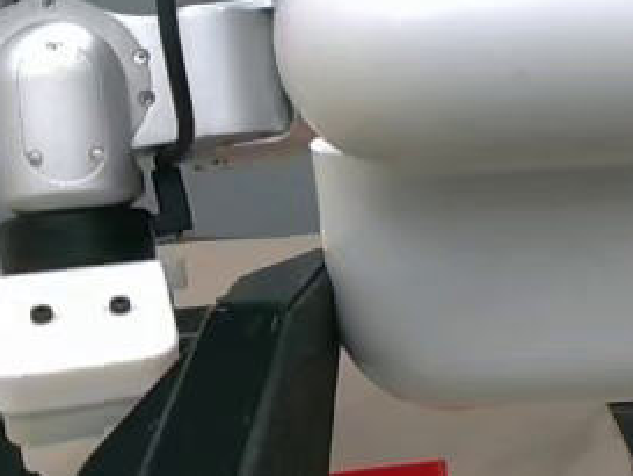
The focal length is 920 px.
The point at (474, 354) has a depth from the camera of 9.1 cm.
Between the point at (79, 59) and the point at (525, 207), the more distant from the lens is the point at (79, 59).
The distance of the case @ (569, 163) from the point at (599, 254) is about 1.2 cm.
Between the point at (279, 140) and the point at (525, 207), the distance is 26.9 cm.
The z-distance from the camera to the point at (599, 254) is 8.5 cm.
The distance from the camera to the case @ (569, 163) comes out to 7.8 cm.
